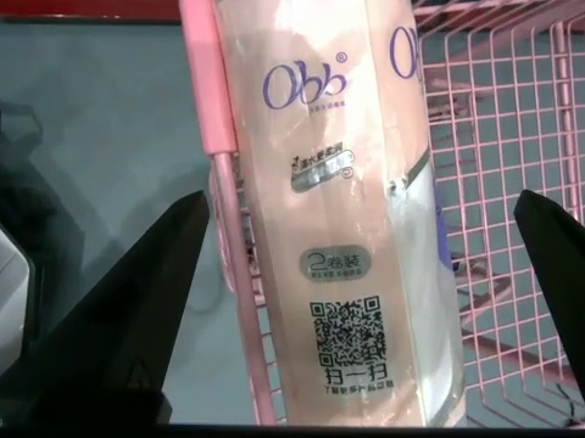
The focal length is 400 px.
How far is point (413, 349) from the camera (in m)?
0.153
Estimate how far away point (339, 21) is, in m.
0.139
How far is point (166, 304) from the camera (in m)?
0.098
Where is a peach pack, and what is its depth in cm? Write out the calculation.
Position in the image: (343, 243)
Endpoints: (251, 225), (434, 197)
Span in pixels = √((434 - 251)² + (225 - 197)²) = 185 px
Actual span ≈ 7.4 cm
Distance = focal length × actual span / span in pixels = 400 × 7.4 / 185 = 16.0 cm
